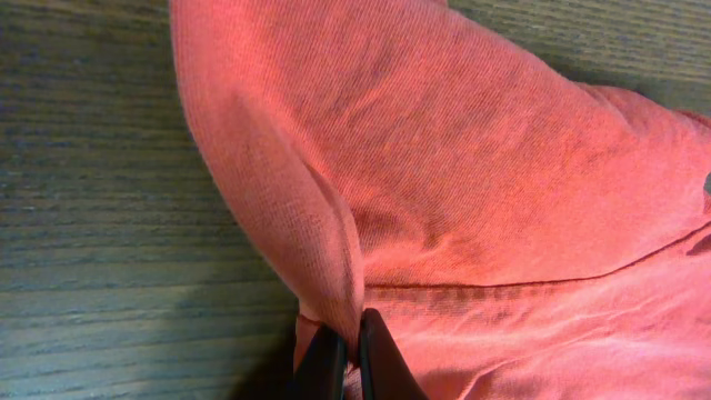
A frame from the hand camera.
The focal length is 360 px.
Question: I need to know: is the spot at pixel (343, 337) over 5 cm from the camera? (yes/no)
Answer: yes

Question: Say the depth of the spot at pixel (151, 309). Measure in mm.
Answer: approximately 100 mm

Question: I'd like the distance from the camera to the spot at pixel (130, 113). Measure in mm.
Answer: approximately 89 mm

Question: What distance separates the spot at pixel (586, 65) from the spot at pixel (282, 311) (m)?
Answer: approximately 0.132 m

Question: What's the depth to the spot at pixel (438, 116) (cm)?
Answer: approximately 10.7 cm

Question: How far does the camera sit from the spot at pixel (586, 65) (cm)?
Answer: approximately 12.5 cm

